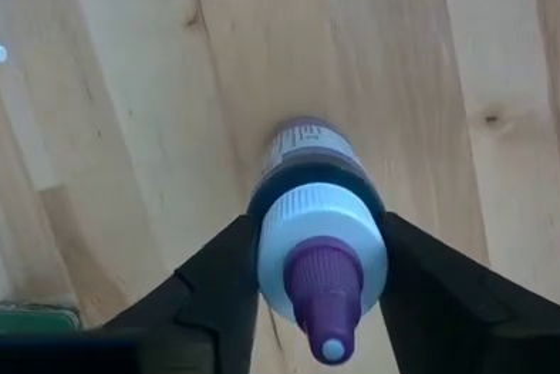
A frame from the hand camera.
To bring the purple cap located at (323, 269) over to the purple-capped bottle, does the robot need to move it down or up in the image?
up
Is the purple cap located at (323, 269) under 0.9 inches across? Reply YES or NO.
YES
